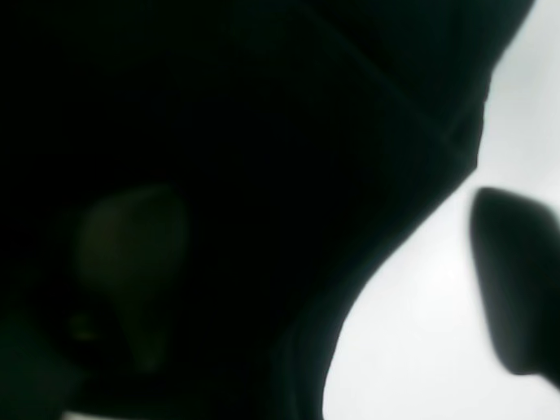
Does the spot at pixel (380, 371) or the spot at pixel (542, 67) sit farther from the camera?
The spot at pixel (380, 371) is the more distant one.
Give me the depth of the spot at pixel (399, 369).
Looks like 7.1 inches.
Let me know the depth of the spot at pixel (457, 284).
It's about 6.8 inches away.
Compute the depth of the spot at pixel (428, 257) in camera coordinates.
Roughly 6.6 inches from the viewpoint.
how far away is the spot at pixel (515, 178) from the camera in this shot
It's about 6.3 inches away.
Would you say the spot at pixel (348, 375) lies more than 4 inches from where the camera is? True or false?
True.
